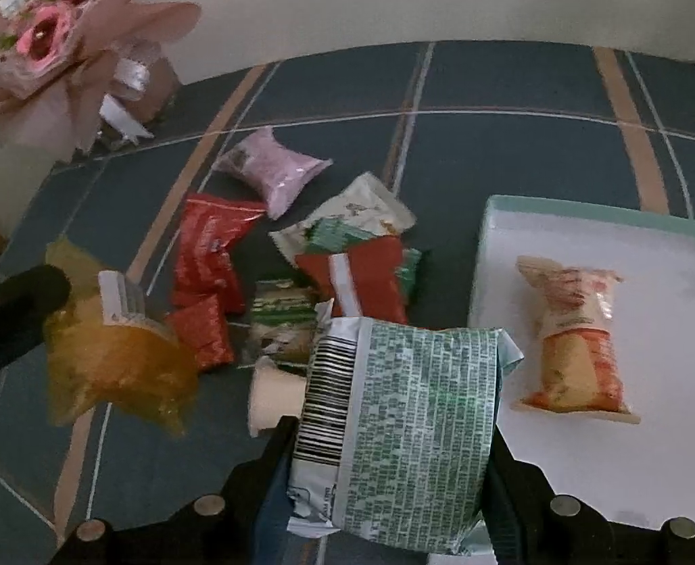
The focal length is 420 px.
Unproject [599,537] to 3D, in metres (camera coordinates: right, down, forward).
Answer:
(0.048, 0.049, 0.058)

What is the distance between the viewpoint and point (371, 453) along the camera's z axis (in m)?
0.099

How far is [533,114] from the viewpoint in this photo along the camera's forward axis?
0.319m

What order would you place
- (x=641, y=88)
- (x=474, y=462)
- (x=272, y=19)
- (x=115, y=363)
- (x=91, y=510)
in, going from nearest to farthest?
(x=474, y=462), (x=115, y=363), (x=91, y=510), (x=641, y=88), (x=272, y=19)

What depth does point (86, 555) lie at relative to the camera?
0.056 m

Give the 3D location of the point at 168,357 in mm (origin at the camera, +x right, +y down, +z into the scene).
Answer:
(-70, 28, 150)

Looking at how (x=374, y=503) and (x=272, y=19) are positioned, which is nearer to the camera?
(x=374, y=503)

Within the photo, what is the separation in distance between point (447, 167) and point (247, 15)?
35.8 centimetres

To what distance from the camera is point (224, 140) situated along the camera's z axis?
42.4cm

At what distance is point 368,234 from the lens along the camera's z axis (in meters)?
0.252

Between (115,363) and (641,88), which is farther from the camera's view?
(641,88)

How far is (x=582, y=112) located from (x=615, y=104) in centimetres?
4.3

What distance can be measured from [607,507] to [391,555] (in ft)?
0.388

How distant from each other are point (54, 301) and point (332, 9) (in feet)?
1.499

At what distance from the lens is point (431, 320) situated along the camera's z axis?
9.79 inches

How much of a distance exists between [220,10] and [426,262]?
0.446 metres

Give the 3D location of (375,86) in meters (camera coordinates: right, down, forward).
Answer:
(0.026, -0.205, 0.398)

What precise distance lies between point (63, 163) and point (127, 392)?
25.70 inches

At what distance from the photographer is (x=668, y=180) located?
24.9cm

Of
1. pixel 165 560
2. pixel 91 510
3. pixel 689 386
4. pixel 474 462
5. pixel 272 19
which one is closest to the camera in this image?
pixel 165 560

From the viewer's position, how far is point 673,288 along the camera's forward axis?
8.15 inches

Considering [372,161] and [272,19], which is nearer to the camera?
[372,161]

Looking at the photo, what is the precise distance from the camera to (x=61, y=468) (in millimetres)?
270
